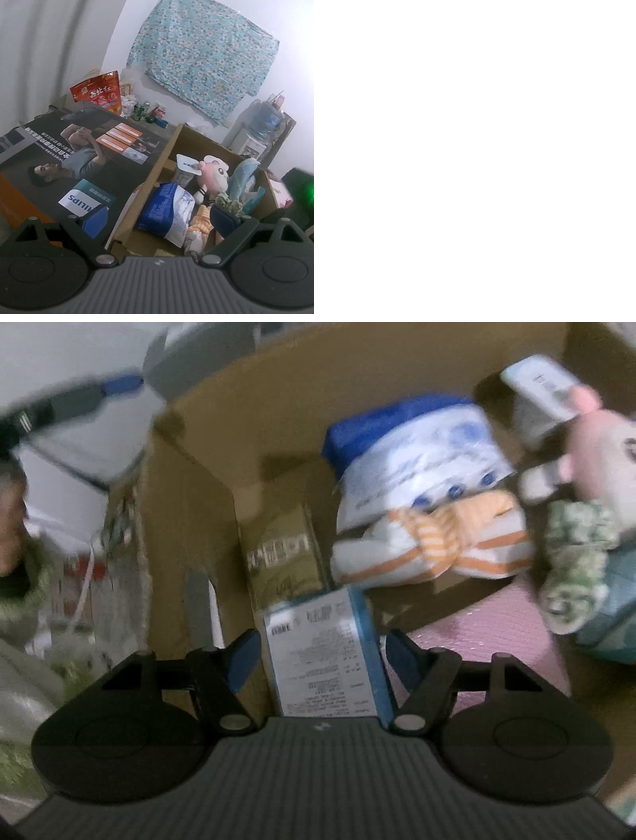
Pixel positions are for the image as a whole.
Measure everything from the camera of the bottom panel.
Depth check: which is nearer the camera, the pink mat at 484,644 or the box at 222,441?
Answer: pink mat
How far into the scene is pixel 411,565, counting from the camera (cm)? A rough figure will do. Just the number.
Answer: 20
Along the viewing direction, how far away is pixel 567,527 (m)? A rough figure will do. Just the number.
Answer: 0.16
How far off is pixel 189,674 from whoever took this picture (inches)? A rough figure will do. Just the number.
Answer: 3
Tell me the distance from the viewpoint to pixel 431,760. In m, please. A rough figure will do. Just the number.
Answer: 0.04
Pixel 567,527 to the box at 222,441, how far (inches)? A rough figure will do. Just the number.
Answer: 11
